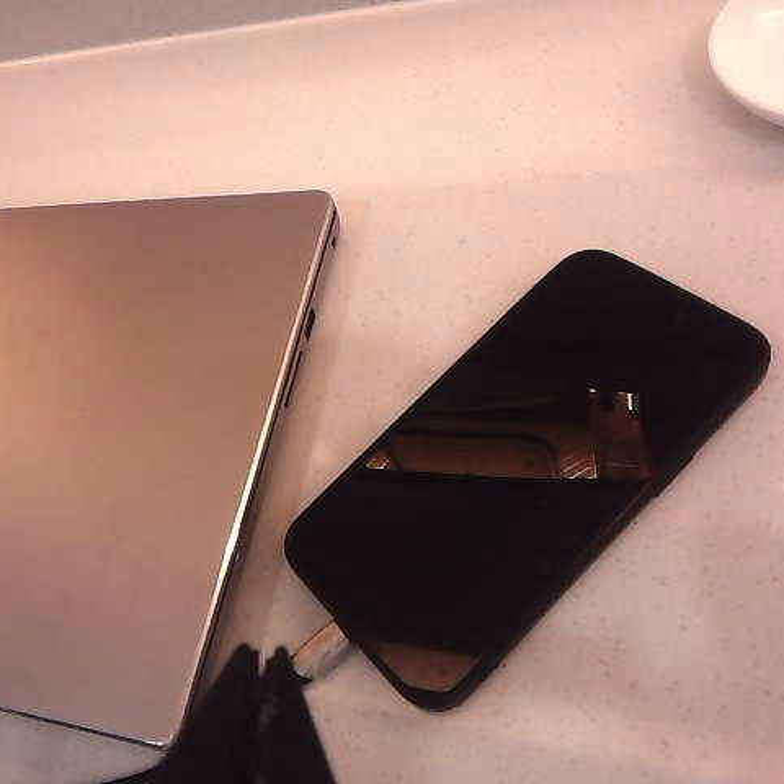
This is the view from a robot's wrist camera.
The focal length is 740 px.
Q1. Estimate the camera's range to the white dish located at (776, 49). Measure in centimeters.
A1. Depth: 30.8 cm.

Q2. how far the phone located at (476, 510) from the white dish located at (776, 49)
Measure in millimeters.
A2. Roughly 236 mm in a straight line.

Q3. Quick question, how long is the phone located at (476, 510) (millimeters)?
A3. Maybe 164 mm.

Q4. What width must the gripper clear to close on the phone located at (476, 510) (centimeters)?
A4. About 8.0 cm across.

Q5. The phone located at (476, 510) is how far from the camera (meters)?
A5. 0.242 m or so.

